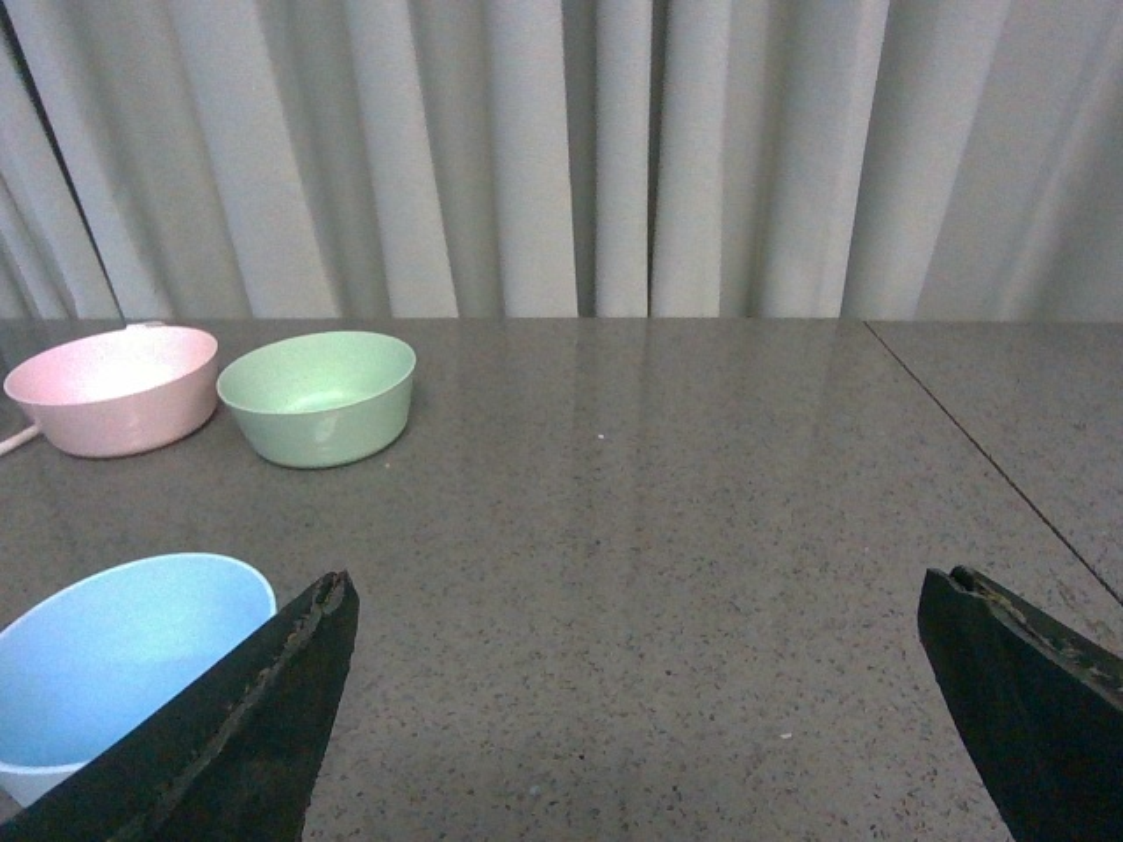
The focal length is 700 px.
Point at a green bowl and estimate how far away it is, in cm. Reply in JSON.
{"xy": [313, 416], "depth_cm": 38.1}
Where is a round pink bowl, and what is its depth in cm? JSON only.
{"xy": [127, 372], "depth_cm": 48.5}
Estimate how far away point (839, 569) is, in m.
0.332
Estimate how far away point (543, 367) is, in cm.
53.4
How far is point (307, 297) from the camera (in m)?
0.626
